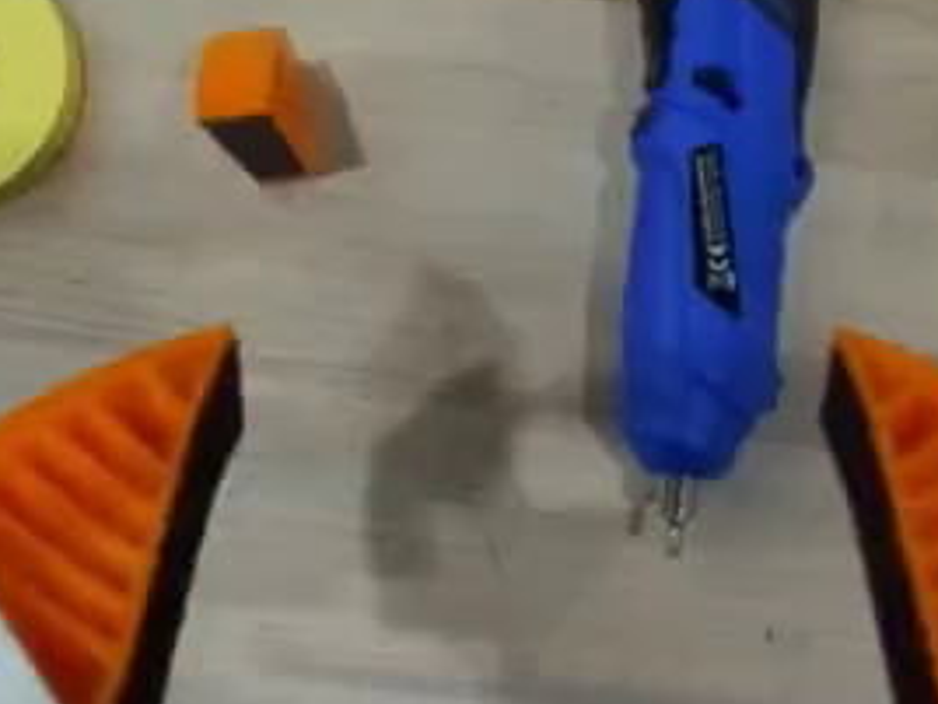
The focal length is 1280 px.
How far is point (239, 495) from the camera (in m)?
0.407
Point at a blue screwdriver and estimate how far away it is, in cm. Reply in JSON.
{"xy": [729, 15], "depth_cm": 38.8}
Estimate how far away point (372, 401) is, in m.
0.412
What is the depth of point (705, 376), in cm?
37.1
